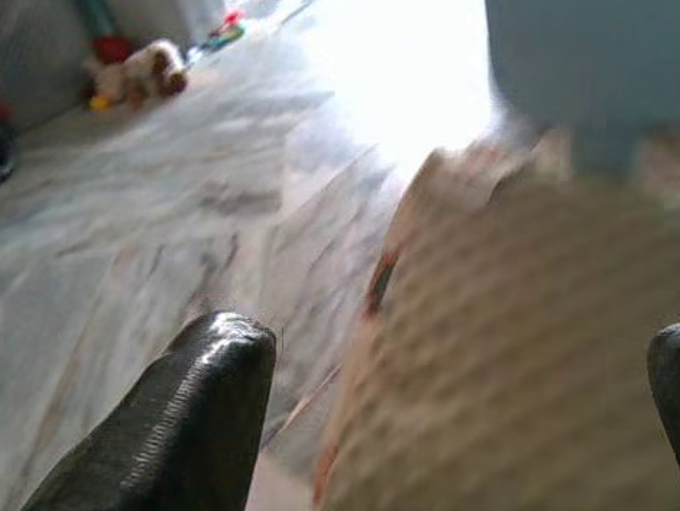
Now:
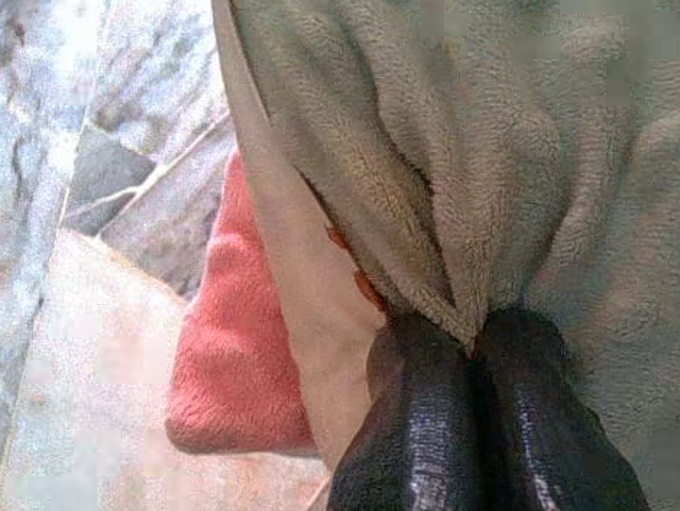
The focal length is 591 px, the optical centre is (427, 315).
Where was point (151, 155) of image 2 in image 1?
[297, 389]
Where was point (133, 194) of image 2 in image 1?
[286, 420]
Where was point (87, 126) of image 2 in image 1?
hidden
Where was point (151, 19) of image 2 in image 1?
[293, 295]
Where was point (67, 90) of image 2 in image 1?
hidden
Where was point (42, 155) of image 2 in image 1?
hidden
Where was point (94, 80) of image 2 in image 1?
hidden
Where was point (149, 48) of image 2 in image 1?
[293, 315]
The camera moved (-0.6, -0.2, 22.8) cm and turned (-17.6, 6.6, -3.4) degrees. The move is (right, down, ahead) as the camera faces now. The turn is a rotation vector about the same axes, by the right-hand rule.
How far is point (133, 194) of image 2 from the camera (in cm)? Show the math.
Match in image 1: (286, 420)
Lens distortion: small
Corrected for the turn = (286, 420) rotated by (17.6, -6.6, 3.4) degrees = (211, 226)
Disparity in x = 211 − 133 = 78 px
Pixels from centre = 211 − 427 = -216 px
Depth = (focal length × move right − pixels from centre × move ahead) ÷ disparity = (591 × (-0.6) − (-216) × 22.8) ÷ 78 = (-354.6 − (-4924.8)) ÷ 78 = 4570.2 ÷ 78 = 58.6 cm
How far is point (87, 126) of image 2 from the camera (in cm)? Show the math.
Match in image 1: hidden, so can't triangulate
Estimated depth ≈ 60.9 cm
